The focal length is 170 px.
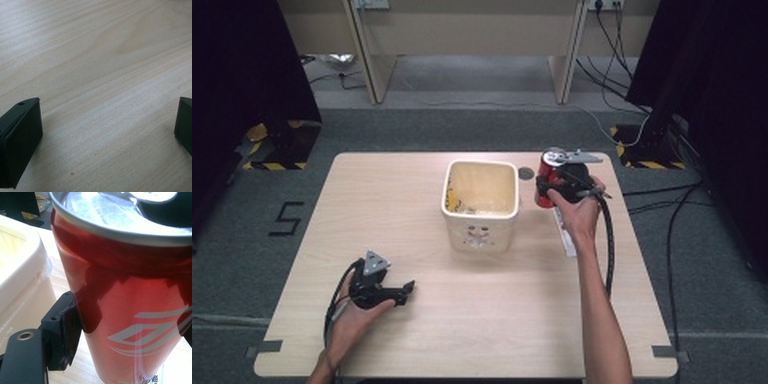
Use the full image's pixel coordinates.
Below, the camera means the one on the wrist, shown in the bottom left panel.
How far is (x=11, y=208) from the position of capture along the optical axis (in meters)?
1.441

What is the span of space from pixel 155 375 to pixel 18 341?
7.10 inches

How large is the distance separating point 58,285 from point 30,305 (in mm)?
160

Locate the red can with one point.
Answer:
[145, 296]

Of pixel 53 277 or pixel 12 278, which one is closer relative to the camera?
pixel 12 278

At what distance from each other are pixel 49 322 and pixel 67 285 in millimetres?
226

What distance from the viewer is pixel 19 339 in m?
0.065

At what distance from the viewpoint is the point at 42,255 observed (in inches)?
5.10

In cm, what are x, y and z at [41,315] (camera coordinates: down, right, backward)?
(2.4, -4.7, -15.5)

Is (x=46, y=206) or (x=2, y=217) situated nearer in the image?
(x=2, y=217)

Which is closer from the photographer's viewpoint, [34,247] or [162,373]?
[34,247]

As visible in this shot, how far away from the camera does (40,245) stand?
127mm

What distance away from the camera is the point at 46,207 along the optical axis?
5.749 ft

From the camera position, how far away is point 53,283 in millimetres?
299

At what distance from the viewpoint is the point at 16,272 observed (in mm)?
110

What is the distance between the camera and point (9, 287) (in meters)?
0.109

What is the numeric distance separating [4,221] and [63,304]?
4.11 inches

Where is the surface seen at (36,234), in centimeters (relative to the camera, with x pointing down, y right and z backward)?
(-3.8, -4.2, -13.0)
